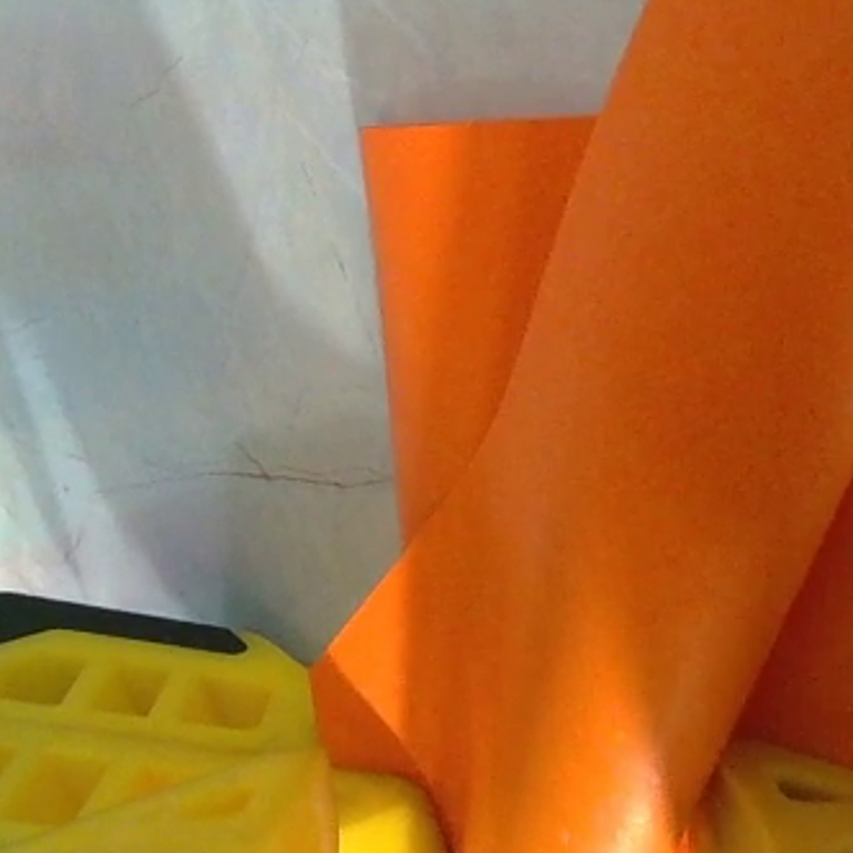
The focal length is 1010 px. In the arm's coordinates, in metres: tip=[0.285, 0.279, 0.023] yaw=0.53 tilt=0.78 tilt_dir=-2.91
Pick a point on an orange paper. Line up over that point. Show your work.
Orange paper: at (551, 661)
Going straight down, the gripper lands at: (513, 800)
Error right in the picture ≈ 0.005 m
Error up in the picture ≈ 0.016 m
Picture right, in the arm's axes = (cos(yaw), sin(yaw)) = (cos(0.53), sin(0.53)) = (0.863, 0.506)
Picture up, in the arm's axes = (-sin(yaw), cos(yaw)) = (-0.506, 0.863)
Move = error right × picture right + error up × picture up = 0.005 × (0.863, 0.506) + 0.016 × (-0.506, 0.863) = (-0.004, 0.016) m
New position = tip + move = (0.285, 0.279) + (-0.004, 0.016) = (0.281, 0.295) m
Distance to move = √((-0.004)² + 0.016²) = 0.016 m
Lined up to begin with (within 0.02 m)? 0.016 < 0.02, so yes
